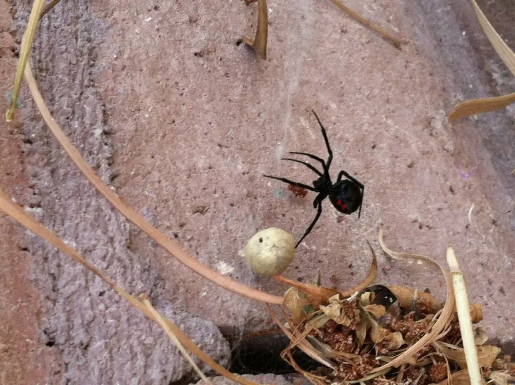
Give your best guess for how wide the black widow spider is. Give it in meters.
0.030 m
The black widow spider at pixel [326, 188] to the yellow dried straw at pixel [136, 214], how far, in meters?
0.071 m
